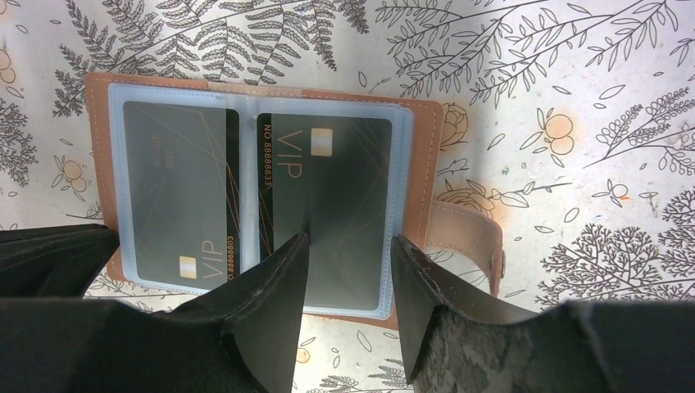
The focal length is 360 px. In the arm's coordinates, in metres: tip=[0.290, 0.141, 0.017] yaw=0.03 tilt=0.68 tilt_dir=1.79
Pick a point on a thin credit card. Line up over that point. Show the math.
Thin credit card: pixel (324, 153)
Going straight down, the gripper lands at: (351, 238)
Offset right in the picture ≈ -0.011 m
Offset up in the picture ≈ 0.037 m
Picture right, in the arm's axes = (cos(yaw), sin(yaw)) = (cos(0.03), sin(0.03)) = (1.000, 0.030)
Picture up, in the arm's axes = (-sin(yaw), cos(yaw)) = (-0.030, 1.000)
Move = offset right × picture right + offset up × picture up = -0.011 × (1.000, 0.030) + 0.037 × (-0.030, 1.000) = (-0.012, 0.037) m
Goal = tip + move = (0.290, 0.141) + (-0.012, 0.037) = (0.278, 0.178) m
Distance to move = √((-0.012)² + 0.037²) = 0.039 m
Lined up before the move (within 0.02 m)? 0.039 ≥ 0.02, so no
